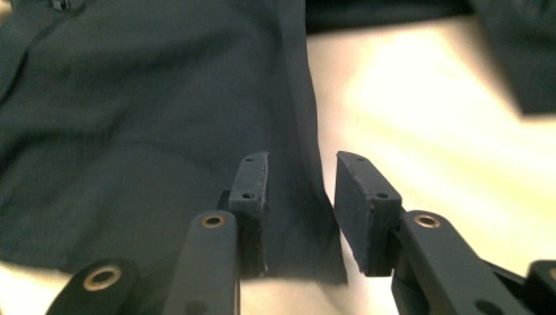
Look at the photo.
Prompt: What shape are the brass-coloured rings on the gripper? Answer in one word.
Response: Round

Prompt: Please report the distance between the lens and the point at pixel 308,197. (Unit: centimeters)
Response: 13.6

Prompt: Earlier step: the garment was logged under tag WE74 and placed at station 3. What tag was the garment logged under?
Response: The garment was logged under tag WE74.

Prompt: Tell me which of the spot at pixel 129,126 and the spot at pixel 513,130 sits nearer to the lens.
Response: spot at pixel 513,130

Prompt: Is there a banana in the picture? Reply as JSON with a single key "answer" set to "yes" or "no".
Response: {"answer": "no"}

Prompt: How far does the spot at pixel 202,201 lie from the point of view of this shot? (Unit: centimeters)
Response: 15.6

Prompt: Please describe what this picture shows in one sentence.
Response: A robot gripper's two dark fingers are open near the edge of a dark piece of fabric lying on a pale surface.

Prompt: Compare the depth of the spot at pixel 502,231 and the spot at pixel 475,137; which is closer to the camera?
Response: spot at pixel 502,231

